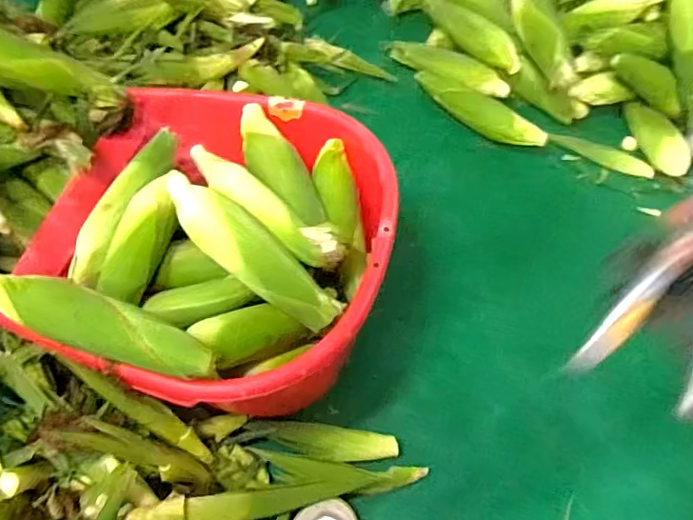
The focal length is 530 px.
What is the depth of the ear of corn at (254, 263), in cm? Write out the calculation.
Edges: (167, 185), (332, 321)
True size ≈ 25.6 cm
Size in pixels = √((332 − 167)² + (321 − 185)²) = 214 px
Distance = focal length × true size / size in pixels = 530 × 25.6 / 214 = 63.4 cm
